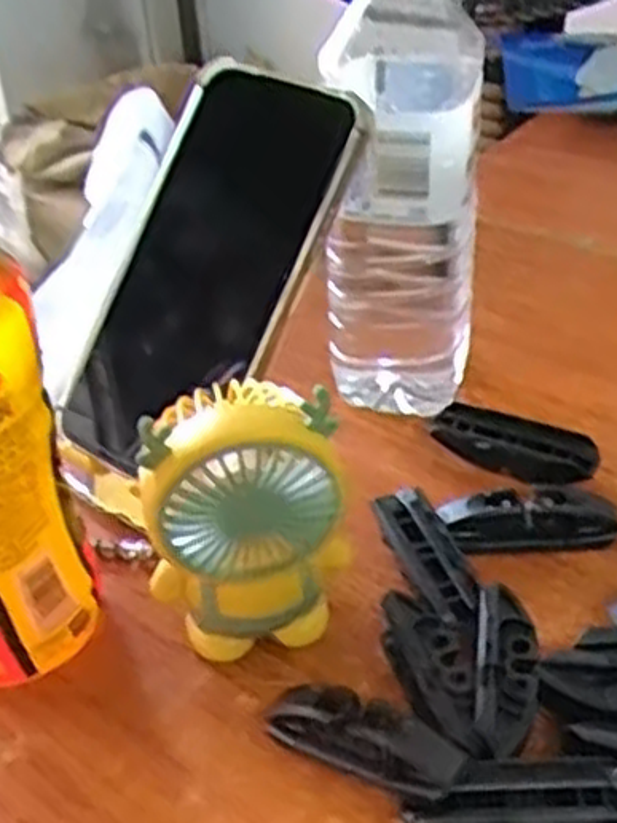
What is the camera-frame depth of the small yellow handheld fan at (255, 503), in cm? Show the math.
Opposite edges: (234, 380), (234, 661)
Actual size across the view: about 9.9 cm
Size in the image = 661 - 380 = 281 px
Focal length: about 1070 px
Distance = focal length * actual size / size in the image = 1070 * 9.9 / 281 = 37.7 cm
